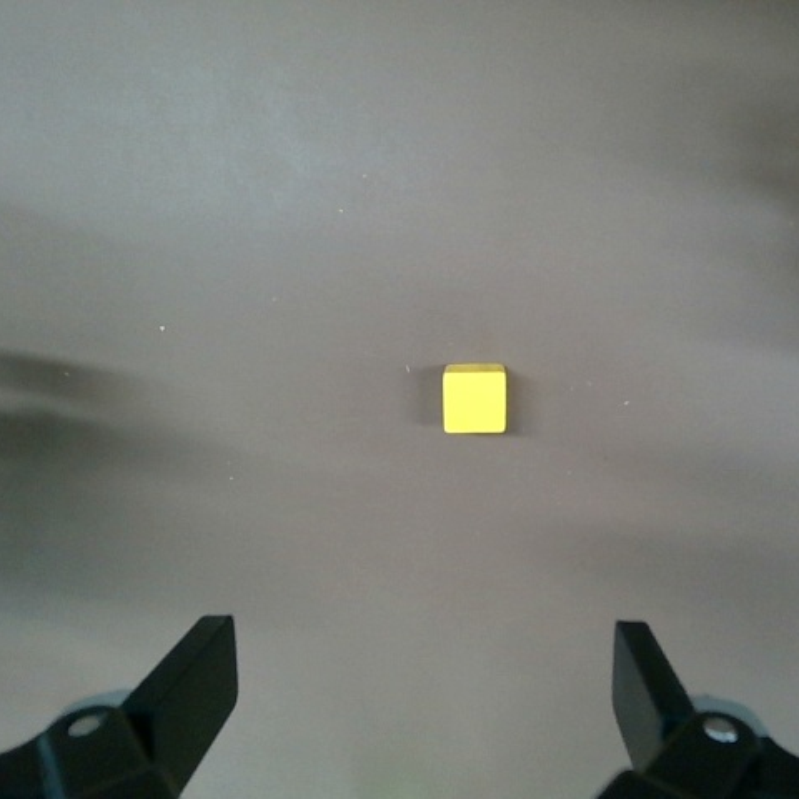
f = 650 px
Question: Distance of the block at (x=475, y=400) from the gripper fingertips? I need it in centimetres. Digits only.
Answer: 35.8

